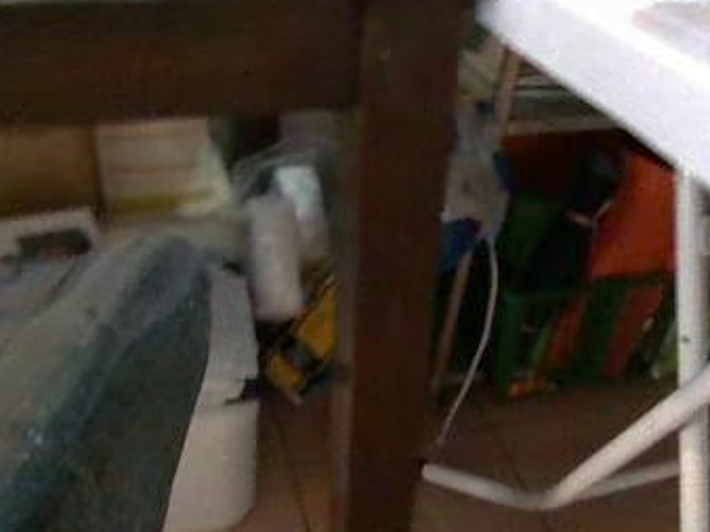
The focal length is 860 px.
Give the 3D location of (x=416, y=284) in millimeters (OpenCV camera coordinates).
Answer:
(45, 13, 610)

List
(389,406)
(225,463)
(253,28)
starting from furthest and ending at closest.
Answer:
(225,463) → (389,406) → (253,28)

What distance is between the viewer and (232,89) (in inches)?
19.37

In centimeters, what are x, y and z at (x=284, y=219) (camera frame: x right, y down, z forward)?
(-7.9, -5.5, 100.3)

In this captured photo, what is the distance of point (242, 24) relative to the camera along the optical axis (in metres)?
0.47

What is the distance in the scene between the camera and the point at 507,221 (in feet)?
3.31

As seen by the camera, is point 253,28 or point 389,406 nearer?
point 253,28

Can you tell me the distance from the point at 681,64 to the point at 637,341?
2.744 feet

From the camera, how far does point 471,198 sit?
869 mm

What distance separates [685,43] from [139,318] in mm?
343

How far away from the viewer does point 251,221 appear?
1006mm

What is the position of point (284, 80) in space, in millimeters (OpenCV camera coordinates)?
(-40, -108, 497)

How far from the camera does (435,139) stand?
1.781ft

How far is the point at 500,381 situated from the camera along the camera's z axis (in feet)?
3.59

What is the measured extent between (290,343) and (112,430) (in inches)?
39.44

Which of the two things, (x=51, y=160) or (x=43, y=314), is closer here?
(x=43, y=314)

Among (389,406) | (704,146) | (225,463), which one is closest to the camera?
(704,146)

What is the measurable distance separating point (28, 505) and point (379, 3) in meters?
0.45

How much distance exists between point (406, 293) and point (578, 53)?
0.24 m

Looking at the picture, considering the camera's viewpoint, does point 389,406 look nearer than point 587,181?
Yes

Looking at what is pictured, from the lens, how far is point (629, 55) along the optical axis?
37.6 cm

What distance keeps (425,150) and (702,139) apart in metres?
0.23

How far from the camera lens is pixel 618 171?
0.99 m
